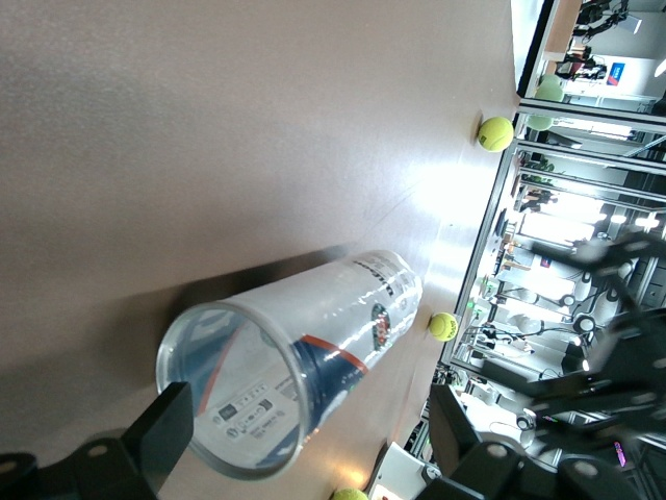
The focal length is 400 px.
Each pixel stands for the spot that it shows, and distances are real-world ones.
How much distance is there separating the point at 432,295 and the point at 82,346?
81.8 centimetres

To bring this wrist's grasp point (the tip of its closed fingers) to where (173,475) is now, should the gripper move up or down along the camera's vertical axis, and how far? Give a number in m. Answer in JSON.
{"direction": "down", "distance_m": 0.056}

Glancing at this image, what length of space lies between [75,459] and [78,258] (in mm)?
62

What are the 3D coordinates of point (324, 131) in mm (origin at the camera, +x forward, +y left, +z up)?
(253, 8, 77)

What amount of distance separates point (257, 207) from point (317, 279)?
0.164 ft

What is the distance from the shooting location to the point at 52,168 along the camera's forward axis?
11.7cm

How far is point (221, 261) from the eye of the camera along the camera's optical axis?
0.199 metres

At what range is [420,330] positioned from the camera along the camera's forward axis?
0.891 m

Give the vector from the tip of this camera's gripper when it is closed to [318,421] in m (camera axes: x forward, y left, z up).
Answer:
(0.003, -0.003, -0.007)

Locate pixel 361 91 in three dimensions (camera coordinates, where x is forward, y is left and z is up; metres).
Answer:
(0.285, -0.018, 0.116)

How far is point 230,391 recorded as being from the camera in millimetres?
193

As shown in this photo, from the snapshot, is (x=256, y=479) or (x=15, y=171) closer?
(x=15, y=171)

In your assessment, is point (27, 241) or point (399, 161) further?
point (399, 161)

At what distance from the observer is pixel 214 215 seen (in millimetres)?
185

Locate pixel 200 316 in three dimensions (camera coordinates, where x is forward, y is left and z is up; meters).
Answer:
(0.176, 0.059, -0.027)

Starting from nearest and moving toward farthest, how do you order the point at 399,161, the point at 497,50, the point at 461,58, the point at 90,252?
1. the point at 90,252
2. the point at 399,161
3. the point at 461,58
4. the point at 497,50

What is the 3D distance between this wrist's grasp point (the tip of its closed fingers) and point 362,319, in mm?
60

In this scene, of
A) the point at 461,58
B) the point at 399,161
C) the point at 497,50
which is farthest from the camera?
the point at 497,50

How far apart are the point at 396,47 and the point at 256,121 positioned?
183mm

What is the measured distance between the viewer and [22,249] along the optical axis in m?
0.116

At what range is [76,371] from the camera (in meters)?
0.144

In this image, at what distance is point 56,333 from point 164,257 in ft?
0.154

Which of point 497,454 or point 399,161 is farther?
point 399,161

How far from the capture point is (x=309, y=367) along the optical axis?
0.163 metres

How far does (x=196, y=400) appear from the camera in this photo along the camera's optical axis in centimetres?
18.3

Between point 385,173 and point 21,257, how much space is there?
30.9 centimetres

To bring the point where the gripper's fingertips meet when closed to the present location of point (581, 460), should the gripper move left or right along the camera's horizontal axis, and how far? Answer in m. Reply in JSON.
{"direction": "right", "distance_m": 0.071}
